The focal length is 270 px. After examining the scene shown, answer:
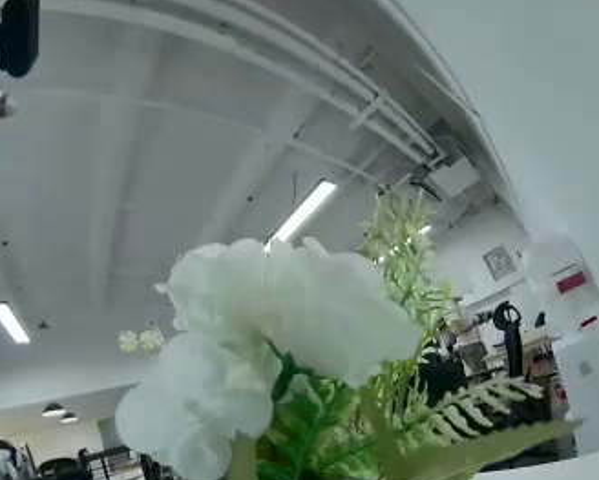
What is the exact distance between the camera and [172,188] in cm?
334.6

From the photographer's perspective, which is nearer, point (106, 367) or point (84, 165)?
point (84, 165)

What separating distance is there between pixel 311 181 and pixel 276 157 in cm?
74.5

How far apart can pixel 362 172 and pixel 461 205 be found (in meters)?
3.11

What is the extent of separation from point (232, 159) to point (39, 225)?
8.309 feet

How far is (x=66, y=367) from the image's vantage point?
370.8cm

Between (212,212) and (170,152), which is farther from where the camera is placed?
(212,212)

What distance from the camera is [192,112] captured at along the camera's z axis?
2.24 m

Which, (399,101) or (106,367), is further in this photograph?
(106,367)

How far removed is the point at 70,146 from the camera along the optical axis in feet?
7.56

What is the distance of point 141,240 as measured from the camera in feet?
12.38

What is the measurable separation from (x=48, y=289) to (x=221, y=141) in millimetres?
3684

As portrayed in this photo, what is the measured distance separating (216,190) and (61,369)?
4.39 metres

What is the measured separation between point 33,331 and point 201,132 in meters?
4.86

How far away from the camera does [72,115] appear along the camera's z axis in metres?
2.11

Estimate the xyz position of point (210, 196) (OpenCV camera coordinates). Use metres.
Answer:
(-1.160, -0.623, 3.709)

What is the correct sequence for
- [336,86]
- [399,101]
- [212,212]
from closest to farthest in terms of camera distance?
[336,86]
[399,101]
[212,212]

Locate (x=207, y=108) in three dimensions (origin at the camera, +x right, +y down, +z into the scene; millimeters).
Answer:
(-868, -1352, 2732)

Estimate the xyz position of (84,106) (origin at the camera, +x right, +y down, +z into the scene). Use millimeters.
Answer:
(-1831, -1350, 2126)

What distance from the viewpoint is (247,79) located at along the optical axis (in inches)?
104.56

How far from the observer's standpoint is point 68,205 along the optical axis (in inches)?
108.04

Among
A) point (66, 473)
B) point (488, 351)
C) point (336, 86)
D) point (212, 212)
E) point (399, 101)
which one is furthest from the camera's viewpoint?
point (212, 212)

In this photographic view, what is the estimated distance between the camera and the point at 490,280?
516.8 centimetres
